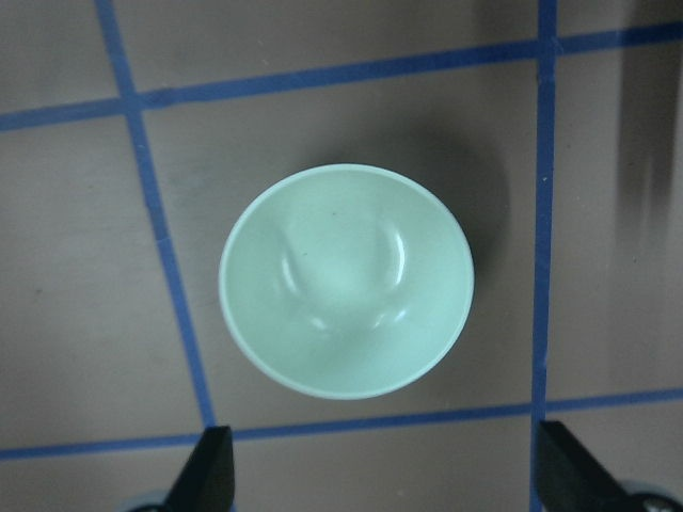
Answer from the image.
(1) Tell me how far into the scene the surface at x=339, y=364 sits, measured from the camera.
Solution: 299 millimeters.
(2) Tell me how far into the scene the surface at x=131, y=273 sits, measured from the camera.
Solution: 322 millimeters.
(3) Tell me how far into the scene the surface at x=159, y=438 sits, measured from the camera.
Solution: 370 millimeters.
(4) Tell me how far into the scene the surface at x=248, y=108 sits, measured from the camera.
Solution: 283 millimeters.
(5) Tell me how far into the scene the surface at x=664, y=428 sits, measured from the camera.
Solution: 358 millimeters.
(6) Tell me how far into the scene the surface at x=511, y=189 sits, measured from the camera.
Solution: 297 millimeters.
